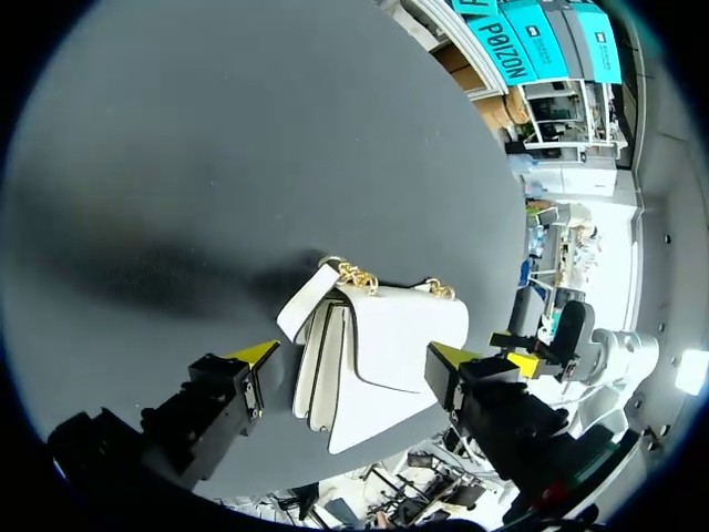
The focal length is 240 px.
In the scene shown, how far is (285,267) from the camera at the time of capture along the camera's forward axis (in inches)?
6.78

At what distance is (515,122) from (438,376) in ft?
3.714

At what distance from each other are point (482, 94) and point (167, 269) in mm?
1107

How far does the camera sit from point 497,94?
0.636 metres

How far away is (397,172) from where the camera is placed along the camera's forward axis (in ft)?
0.763

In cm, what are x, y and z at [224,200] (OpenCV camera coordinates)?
(-8.9, -4.3, 13.8)

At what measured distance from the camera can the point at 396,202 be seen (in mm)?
236

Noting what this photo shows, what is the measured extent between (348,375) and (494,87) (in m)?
1.053

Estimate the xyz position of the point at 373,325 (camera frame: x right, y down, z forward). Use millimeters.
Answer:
(13, 42, 153)

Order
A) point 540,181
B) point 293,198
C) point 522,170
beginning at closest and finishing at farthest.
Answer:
point 293,198 < point 522,170 < point 540,181

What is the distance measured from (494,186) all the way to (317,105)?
414 millimetres

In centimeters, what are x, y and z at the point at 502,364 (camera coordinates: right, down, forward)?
(5.2, 3.6, 6.5)

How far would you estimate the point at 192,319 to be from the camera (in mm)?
132

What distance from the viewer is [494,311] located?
19.28 inches

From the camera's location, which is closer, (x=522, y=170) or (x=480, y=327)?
(x=480, y=327)

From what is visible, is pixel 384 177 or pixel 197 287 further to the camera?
pixel 384 177

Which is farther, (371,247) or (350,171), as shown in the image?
(371,247)

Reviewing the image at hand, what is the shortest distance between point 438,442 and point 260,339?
2206mm

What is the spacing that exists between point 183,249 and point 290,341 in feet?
0.364

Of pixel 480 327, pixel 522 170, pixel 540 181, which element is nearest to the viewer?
pixel 480 327

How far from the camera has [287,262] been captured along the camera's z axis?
0.173m

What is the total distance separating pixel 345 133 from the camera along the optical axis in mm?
189

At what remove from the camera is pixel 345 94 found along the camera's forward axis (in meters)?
0.182
